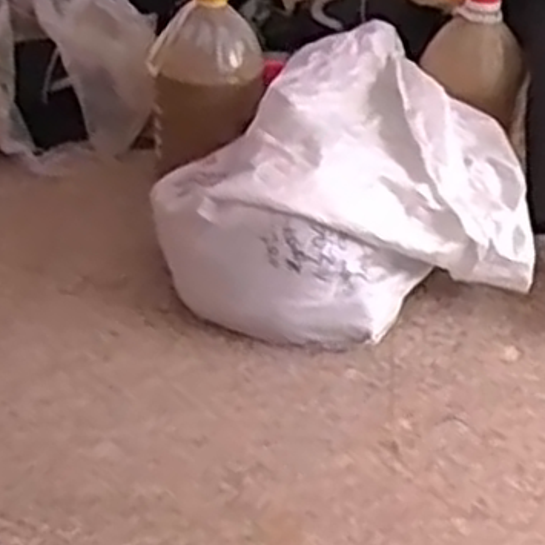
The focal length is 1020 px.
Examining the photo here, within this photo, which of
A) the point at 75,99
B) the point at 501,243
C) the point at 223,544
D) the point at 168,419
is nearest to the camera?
the point at 223,544

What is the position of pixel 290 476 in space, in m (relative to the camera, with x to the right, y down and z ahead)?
(0.024, 0.265, 1.318)

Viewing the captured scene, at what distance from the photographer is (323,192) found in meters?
1.46

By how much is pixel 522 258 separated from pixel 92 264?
0.65 metres

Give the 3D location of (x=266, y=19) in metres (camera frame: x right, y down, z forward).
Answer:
(-0.013, -0.535, 2.168)

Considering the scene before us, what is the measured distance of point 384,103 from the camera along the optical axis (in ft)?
5.38

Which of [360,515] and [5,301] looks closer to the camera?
[360,515]

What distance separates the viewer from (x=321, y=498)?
1291mm

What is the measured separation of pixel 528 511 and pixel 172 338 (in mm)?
549

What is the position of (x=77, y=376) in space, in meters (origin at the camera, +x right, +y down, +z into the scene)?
(-0.265, 0.142, 1.390)

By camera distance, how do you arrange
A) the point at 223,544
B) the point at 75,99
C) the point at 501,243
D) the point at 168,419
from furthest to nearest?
the point at 75,99
the point at 501,243
the point at 168,419
the point at 223,544

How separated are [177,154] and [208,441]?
0.61 meters

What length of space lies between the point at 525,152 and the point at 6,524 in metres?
1.09

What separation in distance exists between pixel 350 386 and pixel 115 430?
13.46 inches

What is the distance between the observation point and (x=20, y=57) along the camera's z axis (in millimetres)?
1812

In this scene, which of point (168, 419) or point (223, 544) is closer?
point (223, 544)

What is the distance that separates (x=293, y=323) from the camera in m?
1.49

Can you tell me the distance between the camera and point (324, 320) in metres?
1.50

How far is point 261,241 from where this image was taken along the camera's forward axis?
1444mm

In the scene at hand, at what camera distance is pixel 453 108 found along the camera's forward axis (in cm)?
162.1

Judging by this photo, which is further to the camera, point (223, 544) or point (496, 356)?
point (496, 356)

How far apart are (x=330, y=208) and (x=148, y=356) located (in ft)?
1.10

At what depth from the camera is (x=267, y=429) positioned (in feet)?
4.54
